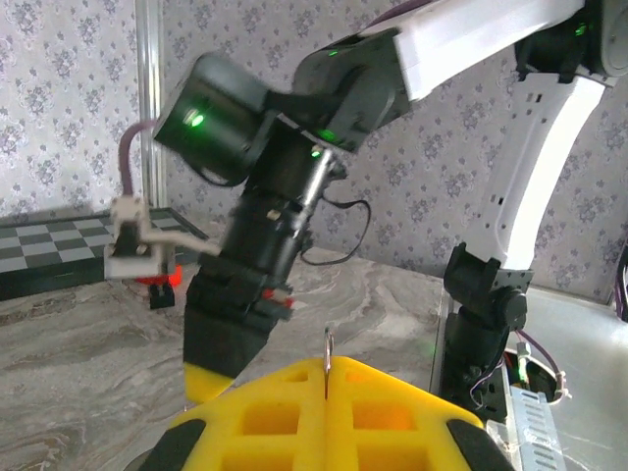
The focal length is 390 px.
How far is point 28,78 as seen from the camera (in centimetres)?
66.3

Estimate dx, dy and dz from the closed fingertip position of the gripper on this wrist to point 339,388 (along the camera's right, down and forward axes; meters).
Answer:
(0.003, -0.006, -0.019)

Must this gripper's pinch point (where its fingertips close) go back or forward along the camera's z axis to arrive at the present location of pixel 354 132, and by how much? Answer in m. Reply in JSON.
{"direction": "forward", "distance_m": 0.165}

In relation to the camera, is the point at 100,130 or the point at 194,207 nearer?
the point at 100,130

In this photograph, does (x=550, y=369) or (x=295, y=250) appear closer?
(x=295, y=250)

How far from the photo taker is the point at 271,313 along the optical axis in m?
0.243

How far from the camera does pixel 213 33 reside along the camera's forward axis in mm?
823

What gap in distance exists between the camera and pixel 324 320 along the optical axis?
0.543 m

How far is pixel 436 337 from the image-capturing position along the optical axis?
0.538 metres

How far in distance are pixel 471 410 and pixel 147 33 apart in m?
0.944

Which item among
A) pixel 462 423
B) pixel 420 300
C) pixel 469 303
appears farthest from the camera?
pixel 420 300

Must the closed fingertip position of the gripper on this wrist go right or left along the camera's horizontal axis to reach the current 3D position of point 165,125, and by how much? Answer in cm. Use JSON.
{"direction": "left", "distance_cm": 9.3}

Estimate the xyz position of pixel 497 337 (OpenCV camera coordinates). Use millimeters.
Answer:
(205, 115, 437)

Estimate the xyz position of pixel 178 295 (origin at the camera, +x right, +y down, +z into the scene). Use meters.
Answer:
(-0.203, 0.086, 0.555)

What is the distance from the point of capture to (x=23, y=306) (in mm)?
488

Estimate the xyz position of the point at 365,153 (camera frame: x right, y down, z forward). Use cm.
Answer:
(9.5, -16.8, 78.4)

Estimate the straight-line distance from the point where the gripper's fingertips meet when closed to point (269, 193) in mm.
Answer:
187

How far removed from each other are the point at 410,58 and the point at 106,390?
1.330 ft

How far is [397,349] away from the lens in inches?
19.65

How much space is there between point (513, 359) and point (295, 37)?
69.0cm

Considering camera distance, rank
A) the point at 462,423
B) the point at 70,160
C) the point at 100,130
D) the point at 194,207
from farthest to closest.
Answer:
1. the point at 194,207
2. the point at 100,130
3. the point at 70,160
4. the point at 462,423

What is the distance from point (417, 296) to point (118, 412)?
1.500ft

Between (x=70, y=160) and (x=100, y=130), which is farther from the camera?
(x=100, y=130)

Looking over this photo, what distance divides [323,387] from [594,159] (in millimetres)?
760

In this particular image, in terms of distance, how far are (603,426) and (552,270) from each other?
366mm

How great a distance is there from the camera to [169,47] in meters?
0.868

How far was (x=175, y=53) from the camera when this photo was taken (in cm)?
86.7
